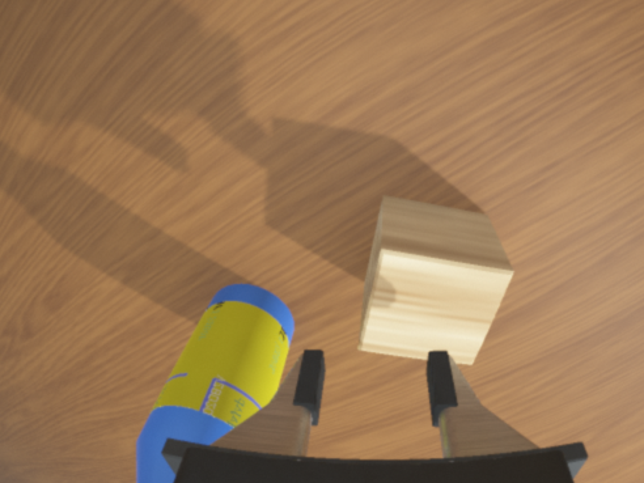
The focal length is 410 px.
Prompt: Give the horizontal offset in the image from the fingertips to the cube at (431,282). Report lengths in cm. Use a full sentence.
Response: The left/right gap between the gripper fingers and the cube at (431,282) measures 1.9 cm right.

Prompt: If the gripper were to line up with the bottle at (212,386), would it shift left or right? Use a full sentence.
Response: To bring the tool in line with the bottle at (212,386), nudge it left.

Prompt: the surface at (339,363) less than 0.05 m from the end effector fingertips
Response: No.

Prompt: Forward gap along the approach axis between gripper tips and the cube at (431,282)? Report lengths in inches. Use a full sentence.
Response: The approach depth from the fingertips to the cube at (431,282) is about 0.7 in.

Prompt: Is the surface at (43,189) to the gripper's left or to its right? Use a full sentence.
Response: Aligning the TCP with the surface at (43,189) requires a shift to the left.

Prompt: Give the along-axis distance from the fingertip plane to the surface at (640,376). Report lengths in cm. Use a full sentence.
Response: Along the tool axis, the surface at (640,376) sits beyond the tool tip by 6.6 cm.

